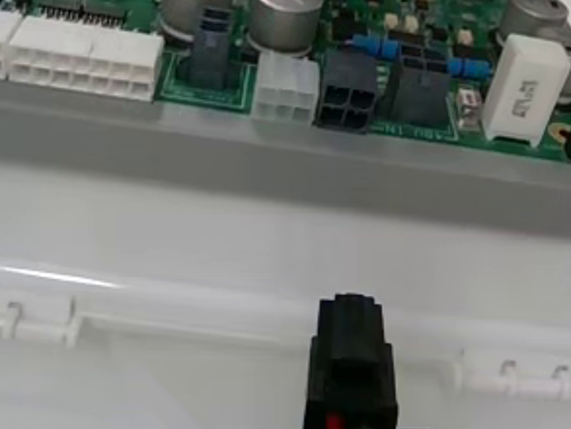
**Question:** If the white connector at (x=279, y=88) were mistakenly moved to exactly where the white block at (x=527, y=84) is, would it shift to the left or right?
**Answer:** Right

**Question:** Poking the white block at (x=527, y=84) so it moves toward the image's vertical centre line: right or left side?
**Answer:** Right

